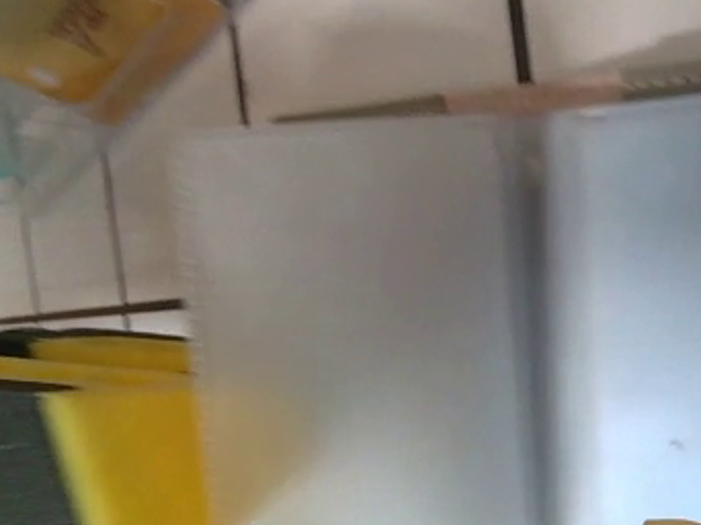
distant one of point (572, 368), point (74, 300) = point (74, 300)
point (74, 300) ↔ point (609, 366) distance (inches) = 10.4
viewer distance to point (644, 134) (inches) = 5.0
